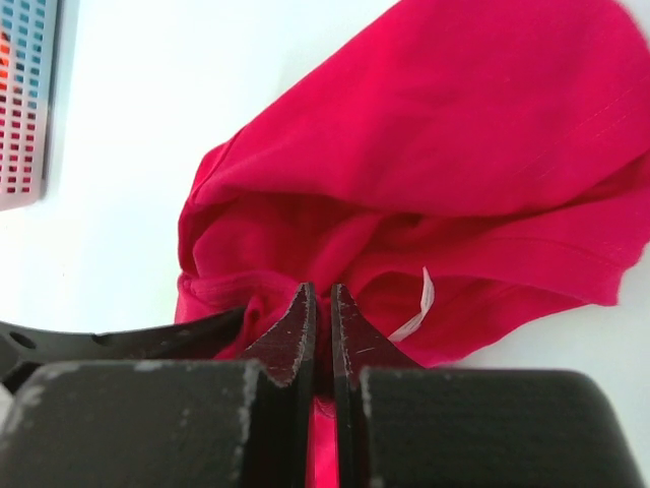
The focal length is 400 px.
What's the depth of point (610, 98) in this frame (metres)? Around 0.160 m.
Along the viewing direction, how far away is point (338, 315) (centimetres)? 10.7 cm or so.
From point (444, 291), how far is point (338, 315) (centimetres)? That's roughly 9.8 cm.
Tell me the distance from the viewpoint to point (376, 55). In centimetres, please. Estimated at 18.2 cm.
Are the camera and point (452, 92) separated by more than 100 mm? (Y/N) Y
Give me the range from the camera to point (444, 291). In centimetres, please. Looks like 19.0 cm.
